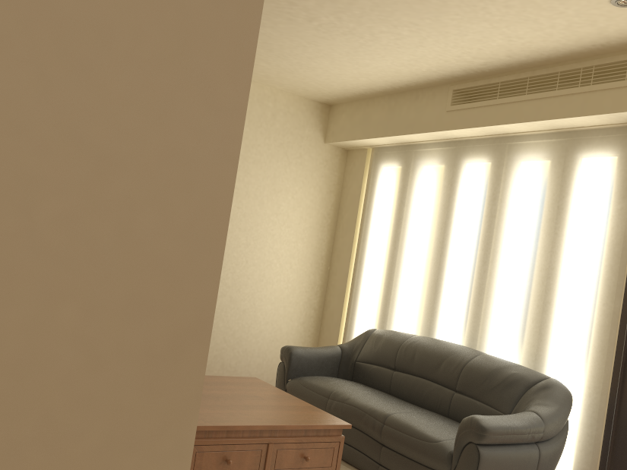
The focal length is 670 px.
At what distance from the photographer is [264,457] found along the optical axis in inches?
143

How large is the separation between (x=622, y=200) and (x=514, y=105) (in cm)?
104

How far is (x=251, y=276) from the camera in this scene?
6.62 metres

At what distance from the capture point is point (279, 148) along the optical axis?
6706 millimetres

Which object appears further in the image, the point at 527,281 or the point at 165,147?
the point at 527,281

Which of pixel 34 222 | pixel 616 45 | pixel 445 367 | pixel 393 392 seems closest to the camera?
pixel 34 222

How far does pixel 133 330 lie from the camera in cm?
55

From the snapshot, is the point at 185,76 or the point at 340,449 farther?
the point at 340,449

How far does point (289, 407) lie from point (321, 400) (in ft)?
3.29

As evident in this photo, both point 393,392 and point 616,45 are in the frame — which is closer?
point 616,45

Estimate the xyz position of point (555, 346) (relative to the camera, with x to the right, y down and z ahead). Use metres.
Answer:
(1.68, 0.78, 4.69)

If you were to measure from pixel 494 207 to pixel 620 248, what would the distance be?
114 cm

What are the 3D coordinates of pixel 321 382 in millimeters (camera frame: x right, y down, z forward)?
(65, 1158, 5280)

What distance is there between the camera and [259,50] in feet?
17.9

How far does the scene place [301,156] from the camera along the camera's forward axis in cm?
685

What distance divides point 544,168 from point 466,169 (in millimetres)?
785

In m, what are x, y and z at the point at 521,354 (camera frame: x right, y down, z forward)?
(1.51, 0.87, 4.91)

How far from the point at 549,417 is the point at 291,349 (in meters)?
2.20

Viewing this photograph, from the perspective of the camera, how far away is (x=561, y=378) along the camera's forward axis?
15.1 feet

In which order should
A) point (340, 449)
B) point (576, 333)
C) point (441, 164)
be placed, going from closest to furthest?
point (340, 449)
point (576, 333)
point (441, 164)

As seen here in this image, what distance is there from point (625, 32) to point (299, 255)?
3.79 m

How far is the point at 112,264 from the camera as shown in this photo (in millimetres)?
543

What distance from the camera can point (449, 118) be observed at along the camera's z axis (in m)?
5.50
